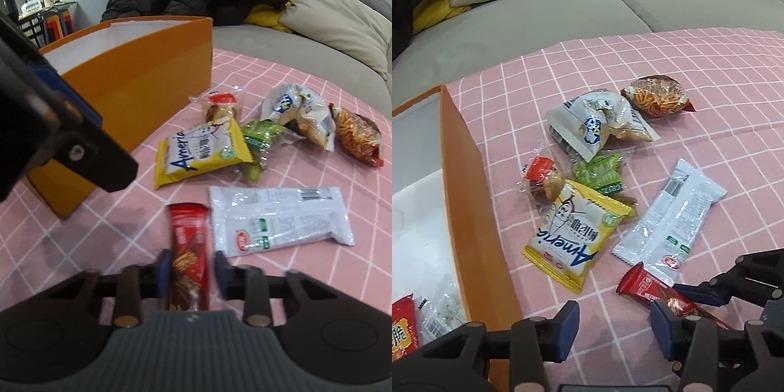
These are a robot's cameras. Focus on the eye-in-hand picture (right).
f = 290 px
* **the green packet at (602,172) camera range:** 10.4 inches
* **line length the yellow packet at (578,234) to the pink checked cloth at (748,96):** 13.7 inches
